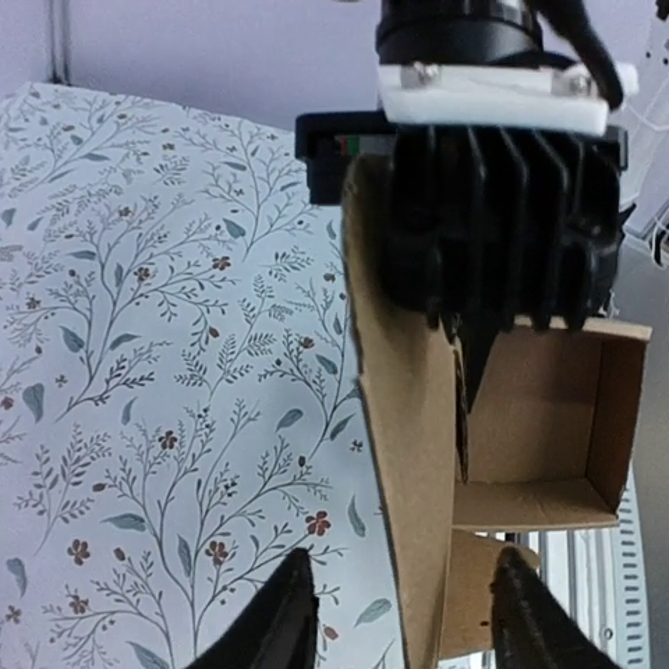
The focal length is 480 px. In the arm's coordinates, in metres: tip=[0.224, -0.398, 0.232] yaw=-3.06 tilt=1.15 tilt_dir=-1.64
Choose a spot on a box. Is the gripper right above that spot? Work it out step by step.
Box: pixel (551, 424)
Spot straight below the gripper: (292, 623)
Error right in the picture ≈ 0.125 m
Error up in the picture ≈ 0.109 m
Picture right, in the arm's axes = (cos(yaw), sin(yaw)) = (cos(-3.06), sin(-3.06)) = (-0.997, -0.082)
Picture up, in the arm's axes = (-sin(yaw), cos(yaw)) = (0.082, -0.997)
Move = error right × picture right + error up × picture up = 0.125 × (-0.997, -0.082) + 0.109 × (0.082, -0.997) = (-0.116, -0.119) m
New position = tip + move = (0.224, -0.398) + (-0.116, -0.119) = (0.108, -0.517) m
Length of the move = √((-0.116)² + (-0.119)²) = 0.166 m
Lined up (within 0.02 m)? 0.166 ≥ 0.02, so no
